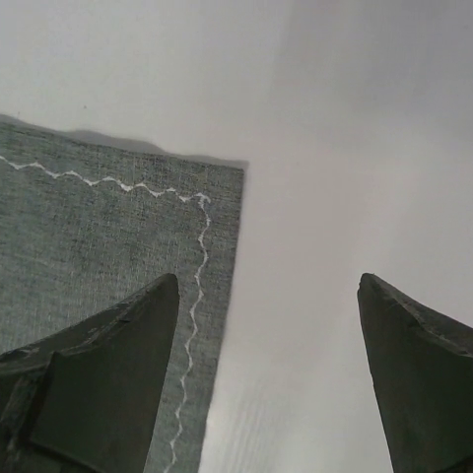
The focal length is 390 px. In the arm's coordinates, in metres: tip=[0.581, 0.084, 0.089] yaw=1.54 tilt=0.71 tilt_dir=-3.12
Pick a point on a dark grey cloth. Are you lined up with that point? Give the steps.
Dark grey cloth: at (66, 224)
Where the gripper would land if lowered straight down: (273, 244)
Offset right in the picture ~ -0.116 m
Offset up in the picture ~ 0.011 m
Picture right, in the arm's axes = (cos(yaw), sin(yaw)) = (cos(1.54), sin(1.54)) = (0.031, 1.000)
Picture up, in the arm's axes = (-sin(yaw), cos(yaw)) = (-1.000, 0.031)
Move = offset right * picture right + offset up * picture up = -0.116 * (0.031, 1.000) + 0.011 * (-1.000, 0.031) = (-0.015, -0.116) m
Goal = tip + move = (0.581, 0.084) + (-0.015, -0.116) = (0.566, -0.032) m
Distance to move = sqrt((-0.015)**2 + (-0.116)**2) = 0.117 m
Lined up (within 0.02 m)? 0.117 >= 0.02, so no
